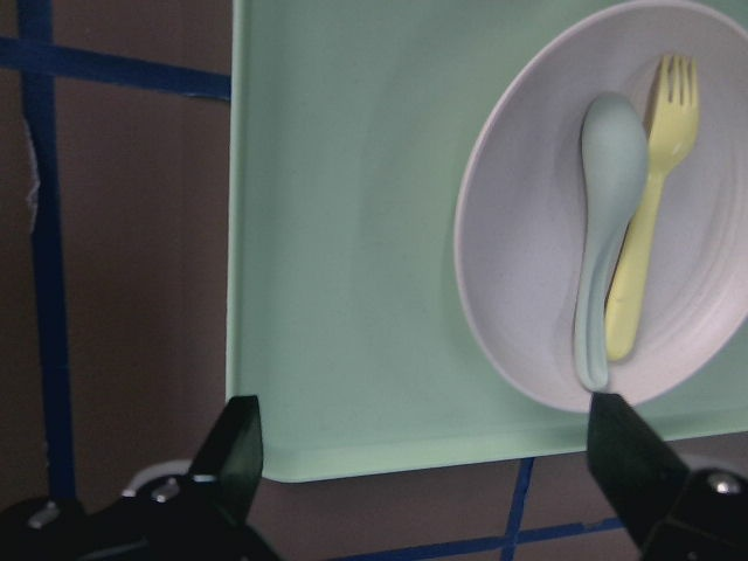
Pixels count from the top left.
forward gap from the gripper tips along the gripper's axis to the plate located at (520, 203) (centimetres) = 11.6
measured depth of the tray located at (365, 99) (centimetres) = 22.9
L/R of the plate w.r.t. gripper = right
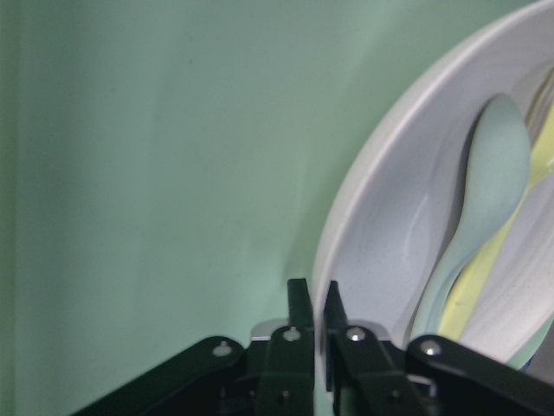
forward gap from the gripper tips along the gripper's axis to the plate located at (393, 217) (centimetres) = 2.9
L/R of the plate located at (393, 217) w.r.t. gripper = right
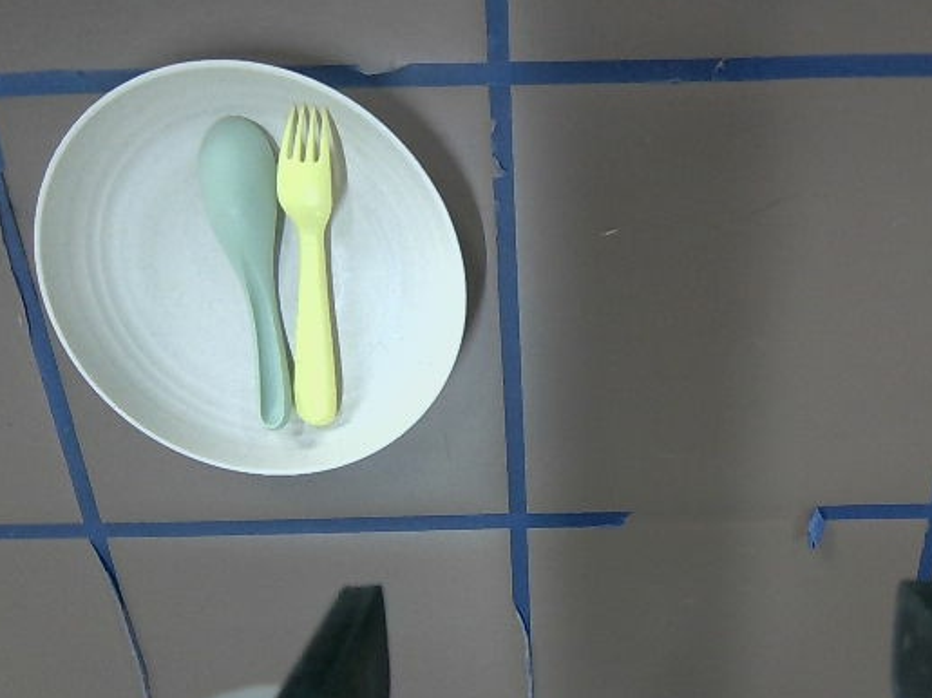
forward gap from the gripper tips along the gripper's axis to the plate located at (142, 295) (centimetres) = 26.7
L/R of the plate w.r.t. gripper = left
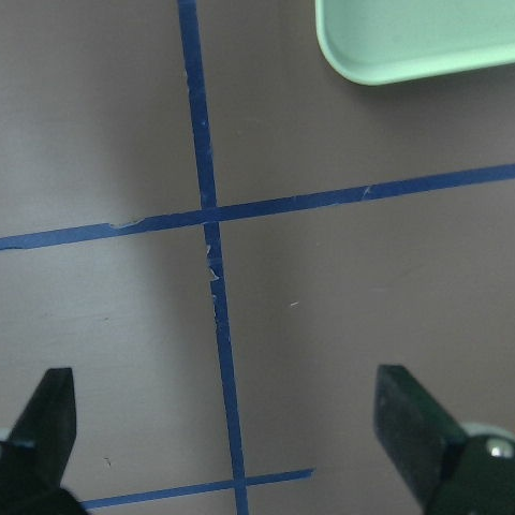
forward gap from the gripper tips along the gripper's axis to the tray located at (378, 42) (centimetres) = 15.3
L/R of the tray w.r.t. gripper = right
